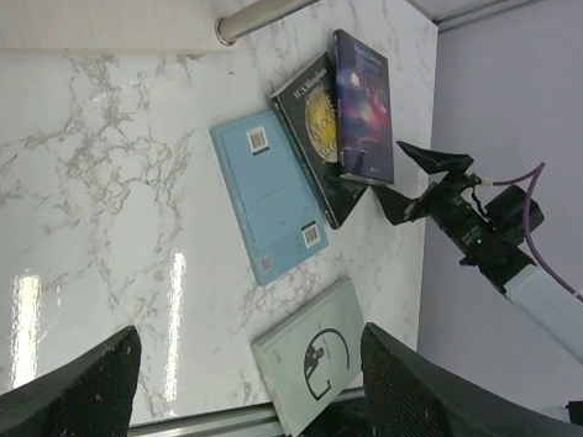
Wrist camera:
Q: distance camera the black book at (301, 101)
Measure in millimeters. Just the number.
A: 660
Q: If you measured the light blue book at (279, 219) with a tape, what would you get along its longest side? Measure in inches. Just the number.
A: 8.4
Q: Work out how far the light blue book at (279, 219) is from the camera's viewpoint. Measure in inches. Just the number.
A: 26.2
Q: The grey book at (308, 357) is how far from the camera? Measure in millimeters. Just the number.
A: 703
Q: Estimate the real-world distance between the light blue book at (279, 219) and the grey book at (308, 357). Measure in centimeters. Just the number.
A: 20.5
